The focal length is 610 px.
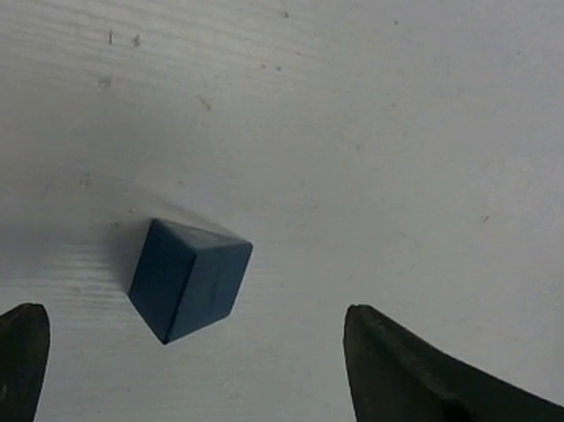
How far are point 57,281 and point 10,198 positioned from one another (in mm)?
31

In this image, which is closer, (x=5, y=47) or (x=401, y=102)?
(x=5, y=47)

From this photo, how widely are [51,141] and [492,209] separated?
19.0cm

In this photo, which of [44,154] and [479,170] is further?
[479,170]

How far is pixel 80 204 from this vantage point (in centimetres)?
19.1

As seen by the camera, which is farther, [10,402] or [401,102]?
[401,102]

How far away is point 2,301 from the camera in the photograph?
0.610ft

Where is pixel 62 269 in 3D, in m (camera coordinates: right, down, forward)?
(-0.071, 0.019, 0.193)

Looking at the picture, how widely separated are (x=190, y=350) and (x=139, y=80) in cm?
9.9

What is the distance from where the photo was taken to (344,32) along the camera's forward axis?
221mm

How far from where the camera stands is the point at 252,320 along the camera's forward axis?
23.3 cm

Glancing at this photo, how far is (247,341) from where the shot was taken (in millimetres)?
234

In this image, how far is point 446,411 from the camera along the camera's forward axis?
84 mm

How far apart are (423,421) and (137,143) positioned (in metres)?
0.134

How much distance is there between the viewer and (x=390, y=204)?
0.822 feet

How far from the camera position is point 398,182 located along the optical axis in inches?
9.83

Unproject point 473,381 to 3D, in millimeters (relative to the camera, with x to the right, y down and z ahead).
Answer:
(29, 27, 96)
